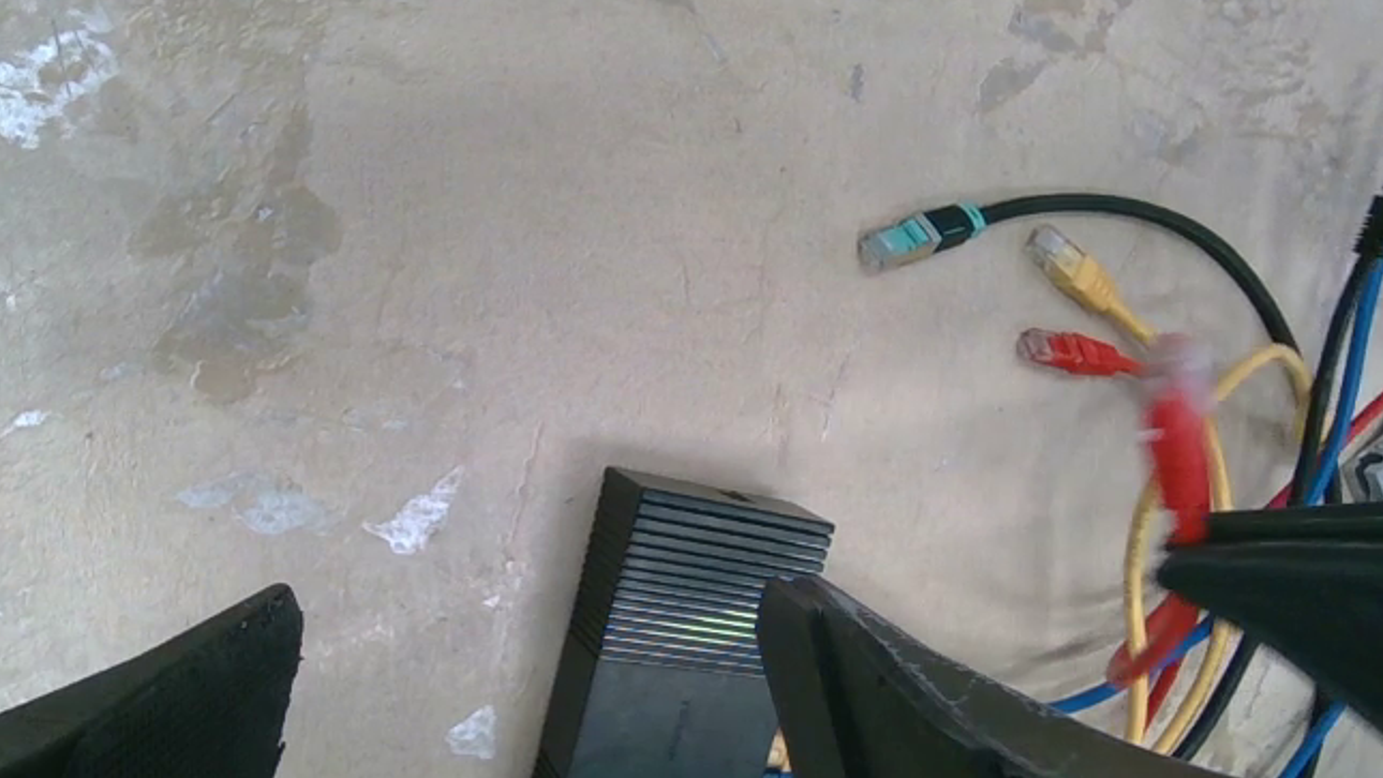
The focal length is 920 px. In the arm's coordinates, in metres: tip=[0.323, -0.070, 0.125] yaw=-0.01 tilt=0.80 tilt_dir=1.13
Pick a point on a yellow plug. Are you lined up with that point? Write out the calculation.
Yellow plug: pixel (1079, 275)
Spot straight below the gripper: (400, 478)
Gap right in the image ≈ 0.245 m
Gap up in the image ≈ 0.061 m
Image right, in the arm's axes = (cos(yaw), sin(yaw)) = (cos(-0.01), sin(-0.01)) = (1.000, -0.010)
Image up, in the arm's axes = (-sin(yaw), cos(yaw)) = (0.010, 1.000)
Move = gap right * image right + gap up * image up = 0.245 * (1.000, -0.010) + 0.061 * (0.010, 1.000) = (0.246, 0.059) m
Target = tip + move = (0.323, -0.070) + (0.246, 0.059) = (0.569, -0.011) m
Length of the move = sqrt(0.246^2 + 0.059^2) = 0.253 m
Lined up (within 0.02 m)? 0.253 >= 0.02, so no
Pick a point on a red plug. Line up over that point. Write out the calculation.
Red plug: pixel (1066, 350)
Spot straight below the gripper: (400, 478)
Gap right in the image ≈ 0.244 m
Gap up in the image ≈ 0.034 m
Image right, in the arm's axes = (cos(yaw), sin(yaw)) = (cos(-0.01), sin(-0.01)) = (1.000, -0.010)
Image up, in the arm's axes = (-sin(yaw), cos(yaw)) = (0.010, 1.000)
Move = gap right * image right + gap up * image up = 0.244 * (1.000, -0.010) + 0.034 * (0.010, 1.000) = (0.244, 0.032) m
Target = tip + move = (0.323, -0.070) + (0.244, 0.032) = (0.567, -0.038) m
Length of the move = sqrt(0.244^2 + 0.032^2) = 0.246 m
Lined up already (within 0.02 m)? 0.246 >= 0.02, so no
